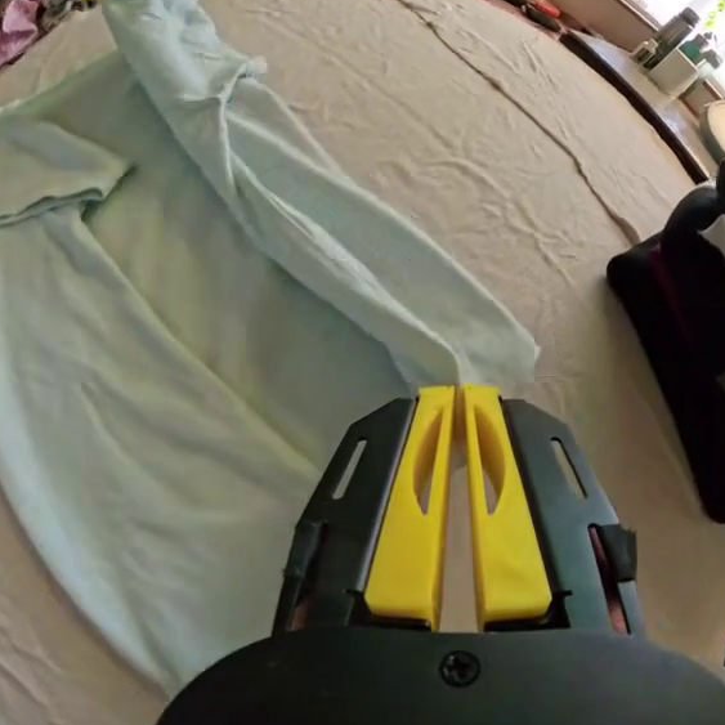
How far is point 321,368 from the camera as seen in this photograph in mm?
201

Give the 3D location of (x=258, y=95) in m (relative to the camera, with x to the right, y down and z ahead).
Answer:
(-0.096, -0.215, 0.252)

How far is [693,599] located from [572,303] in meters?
0.332

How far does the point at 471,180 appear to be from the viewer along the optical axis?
287 mm

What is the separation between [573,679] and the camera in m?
0.032

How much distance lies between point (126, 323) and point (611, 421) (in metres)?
0.343

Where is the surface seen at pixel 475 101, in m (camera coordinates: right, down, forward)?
(0.109, -0.297, 0.337)

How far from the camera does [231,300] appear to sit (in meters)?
0.202

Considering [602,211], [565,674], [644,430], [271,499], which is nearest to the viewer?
[565,674]

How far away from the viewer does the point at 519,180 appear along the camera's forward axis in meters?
0.305

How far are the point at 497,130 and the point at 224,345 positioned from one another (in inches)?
13.54

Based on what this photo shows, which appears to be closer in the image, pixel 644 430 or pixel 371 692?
pixel 371 692

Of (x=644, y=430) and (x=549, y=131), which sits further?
(x=549, y=131)

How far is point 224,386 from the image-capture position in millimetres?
184

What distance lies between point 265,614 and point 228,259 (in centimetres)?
19.4

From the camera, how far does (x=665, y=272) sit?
23.7 cm

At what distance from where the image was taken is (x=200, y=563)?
15.6 cm

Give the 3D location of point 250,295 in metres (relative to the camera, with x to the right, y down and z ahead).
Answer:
(-0.065, -0.038, 0.205)

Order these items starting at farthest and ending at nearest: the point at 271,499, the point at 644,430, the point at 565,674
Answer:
the point at 644,430 > the point at 271,499 > the point at 565,674

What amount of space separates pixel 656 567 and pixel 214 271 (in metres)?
0.406

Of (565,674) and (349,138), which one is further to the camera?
(349,138)

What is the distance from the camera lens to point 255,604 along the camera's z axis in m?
0.157

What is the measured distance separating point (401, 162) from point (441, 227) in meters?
0.069
